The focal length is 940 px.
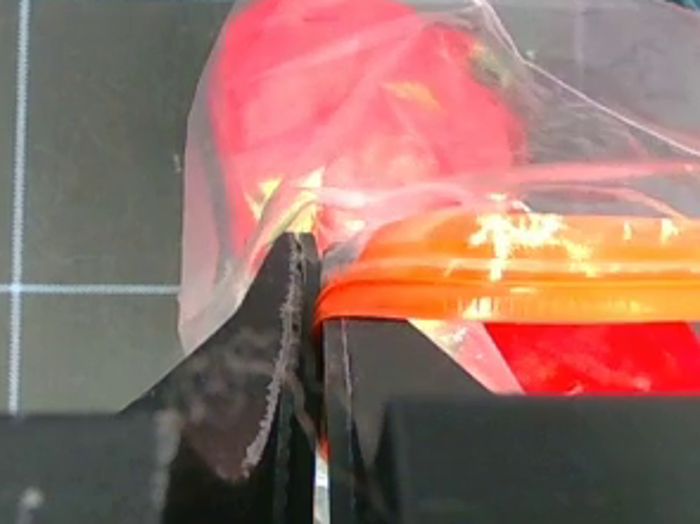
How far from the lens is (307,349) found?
0.365 ft

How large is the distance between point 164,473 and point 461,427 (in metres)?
0.01

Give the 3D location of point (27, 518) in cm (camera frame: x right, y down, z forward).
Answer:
(-1.1, 0.9, 3.4)

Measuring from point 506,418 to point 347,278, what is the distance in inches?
3.54

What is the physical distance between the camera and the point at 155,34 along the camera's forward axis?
0.34 meters

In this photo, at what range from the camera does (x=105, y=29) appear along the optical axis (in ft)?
1.10

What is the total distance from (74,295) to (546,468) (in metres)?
0.32

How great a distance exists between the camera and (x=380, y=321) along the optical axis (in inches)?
4.41

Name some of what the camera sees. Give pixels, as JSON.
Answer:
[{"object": "orange-red zipper", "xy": [672, 262]}]

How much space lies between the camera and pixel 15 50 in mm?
332

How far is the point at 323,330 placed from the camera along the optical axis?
0.380 feet

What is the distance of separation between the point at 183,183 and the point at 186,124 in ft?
0.07

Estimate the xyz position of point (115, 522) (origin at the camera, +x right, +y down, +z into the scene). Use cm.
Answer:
(-0.8, 0.9, 3.4)

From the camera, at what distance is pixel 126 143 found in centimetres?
33.8

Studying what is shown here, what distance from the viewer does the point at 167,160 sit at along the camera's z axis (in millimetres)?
339
